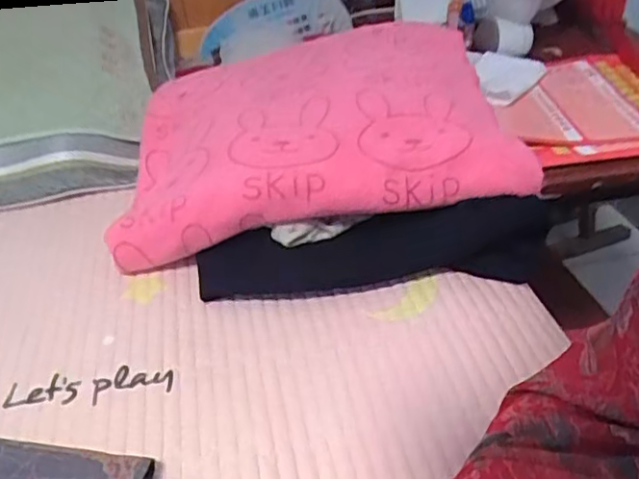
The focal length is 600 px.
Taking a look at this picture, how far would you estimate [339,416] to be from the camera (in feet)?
1.172

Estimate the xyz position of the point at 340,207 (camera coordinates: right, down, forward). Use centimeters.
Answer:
(1.5, -2.3, 42.5)

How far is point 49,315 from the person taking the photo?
0.448 meters

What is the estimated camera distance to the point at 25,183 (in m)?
0.536

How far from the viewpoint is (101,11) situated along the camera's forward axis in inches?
27.69

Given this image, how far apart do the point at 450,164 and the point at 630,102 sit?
11.87 inches

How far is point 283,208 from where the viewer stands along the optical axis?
421 mm

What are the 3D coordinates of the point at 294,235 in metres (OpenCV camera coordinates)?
(-0.018, -0.003, 0.439)

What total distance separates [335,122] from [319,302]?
0.464ft

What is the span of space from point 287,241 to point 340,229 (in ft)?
0.135

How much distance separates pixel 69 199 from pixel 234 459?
12.42 inches

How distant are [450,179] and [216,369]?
0.691 ft

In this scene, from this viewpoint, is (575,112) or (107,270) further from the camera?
(575,112)

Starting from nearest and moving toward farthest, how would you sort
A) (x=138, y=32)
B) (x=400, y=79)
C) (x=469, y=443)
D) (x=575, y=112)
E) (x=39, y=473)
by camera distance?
(x=39, y=473) → (x=469, y=443) → (x=400, y=79) → (x=575, y=112) → (x=138, y=32)

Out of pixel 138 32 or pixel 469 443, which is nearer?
pixel 469 443

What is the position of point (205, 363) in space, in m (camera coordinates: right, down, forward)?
(-0.076, 0.082, 0.397)

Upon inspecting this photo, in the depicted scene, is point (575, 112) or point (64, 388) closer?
point (64, 388)

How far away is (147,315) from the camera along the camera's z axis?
42.9cm

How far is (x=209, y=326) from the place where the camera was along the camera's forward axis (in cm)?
42.3

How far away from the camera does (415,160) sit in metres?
0.434

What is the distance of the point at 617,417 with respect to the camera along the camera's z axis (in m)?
0.275

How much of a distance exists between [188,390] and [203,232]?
11.4 centimetres

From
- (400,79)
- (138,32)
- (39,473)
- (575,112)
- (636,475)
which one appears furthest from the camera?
(138,32)
